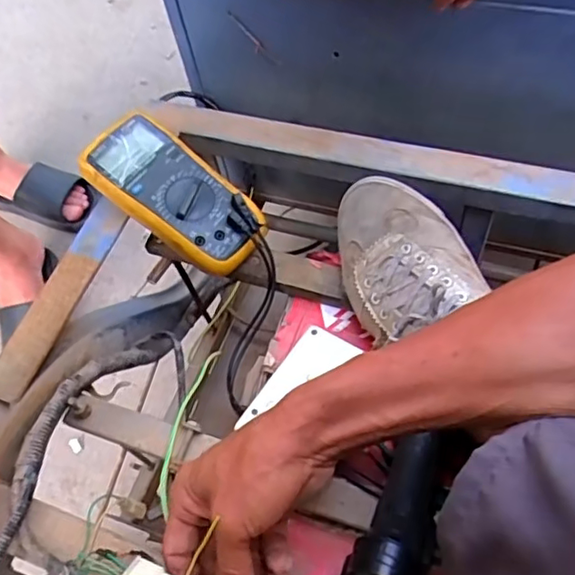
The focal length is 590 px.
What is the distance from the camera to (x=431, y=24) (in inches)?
19.59

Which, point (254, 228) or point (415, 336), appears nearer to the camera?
point (415, 336)

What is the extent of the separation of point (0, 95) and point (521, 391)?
1.282 meters

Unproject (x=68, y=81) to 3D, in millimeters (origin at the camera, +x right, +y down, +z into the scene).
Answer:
(-461, -434, 1231)

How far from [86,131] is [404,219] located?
90.4 centimetres

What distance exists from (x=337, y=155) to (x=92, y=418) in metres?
0.332

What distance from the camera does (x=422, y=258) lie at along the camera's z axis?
46.6cm

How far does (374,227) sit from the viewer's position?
49.9 cm

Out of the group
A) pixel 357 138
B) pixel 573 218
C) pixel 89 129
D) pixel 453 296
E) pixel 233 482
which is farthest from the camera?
pixel 89 129

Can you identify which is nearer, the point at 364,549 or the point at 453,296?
the point at 364,549

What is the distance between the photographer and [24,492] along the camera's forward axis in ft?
1.424

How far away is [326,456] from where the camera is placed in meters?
0.359

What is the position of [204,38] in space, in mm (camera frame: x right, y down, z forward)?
(-86, -259, 608)

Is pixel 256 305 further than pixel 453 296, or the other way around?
pixel 256 305

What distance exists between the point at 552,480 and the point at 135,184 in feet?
1.369

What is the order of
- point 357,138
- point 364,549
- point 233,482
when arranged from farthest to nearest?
1. point 357,138
2. point 364,549
3. point 233,482

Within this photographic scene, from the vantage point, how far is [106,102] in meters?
1.223

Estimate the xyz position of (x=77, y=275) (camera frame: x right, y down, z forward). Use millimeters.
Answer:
(-190, -11, 528)

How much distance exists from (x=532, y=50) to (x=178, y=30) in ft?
1.157

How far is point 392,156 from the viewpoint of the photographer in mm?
562

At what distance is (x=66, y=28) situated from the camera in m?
1.323

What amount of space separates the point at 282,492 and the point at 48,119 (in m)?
1.085

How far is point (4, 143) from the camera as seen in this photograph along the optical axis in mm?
1235
